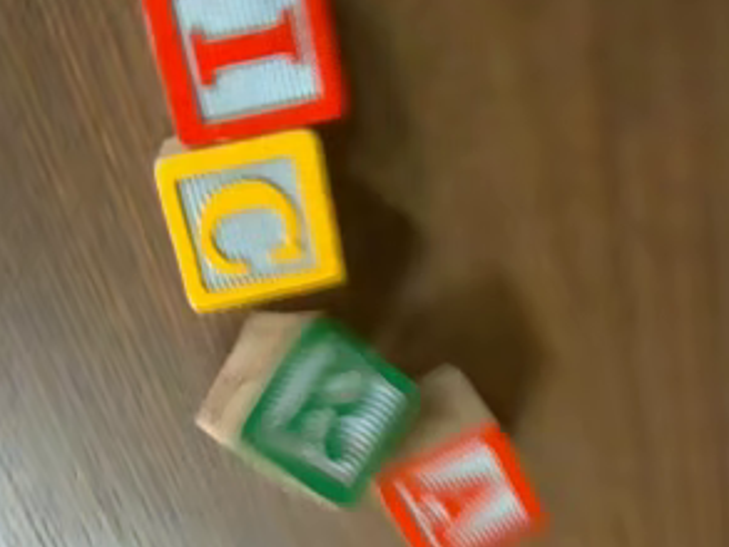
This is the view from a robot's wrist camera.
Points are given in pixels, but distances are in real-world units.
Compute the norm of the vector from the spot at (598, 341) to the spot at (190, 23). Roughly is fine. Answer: 12 centimetres
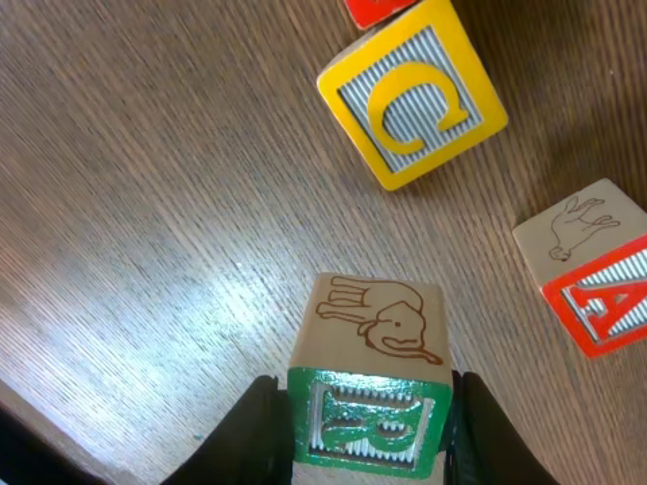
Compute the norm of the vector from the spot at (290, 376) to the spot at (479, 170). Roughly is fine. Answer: 8 centimetres
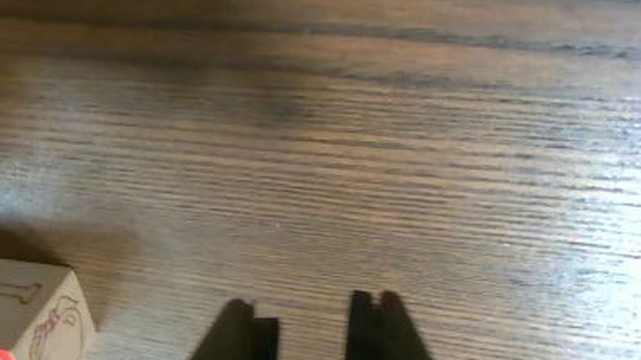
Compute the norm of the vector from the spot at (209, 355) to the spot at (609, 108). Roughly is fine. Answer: 8 centimetres
